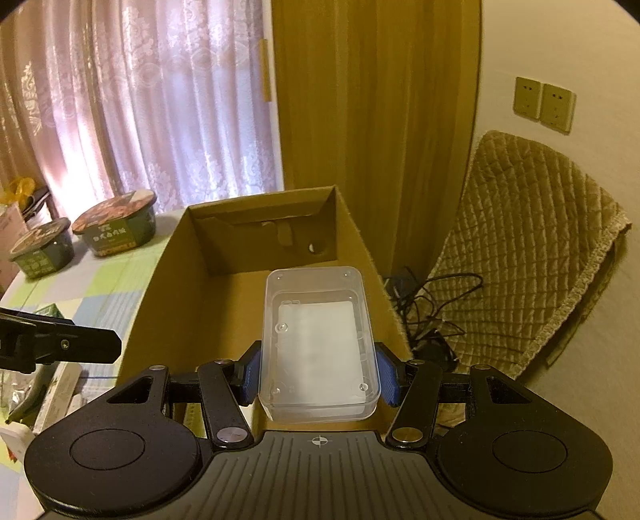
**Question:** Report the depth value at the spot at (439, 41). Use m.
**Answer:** 0.495 m

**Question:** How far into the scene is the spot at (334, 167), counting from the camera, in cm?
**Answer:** 67.7 cm

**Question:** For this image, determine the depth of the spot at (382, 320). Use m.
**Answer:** 0.241 m

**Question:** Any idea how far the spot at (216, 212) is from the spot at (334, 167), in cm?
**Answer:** 37.7 cm

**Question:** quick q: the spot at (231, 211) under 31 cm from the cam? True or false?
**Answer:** False

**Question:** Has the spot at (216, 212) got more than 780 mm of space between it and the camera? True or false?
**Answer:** False

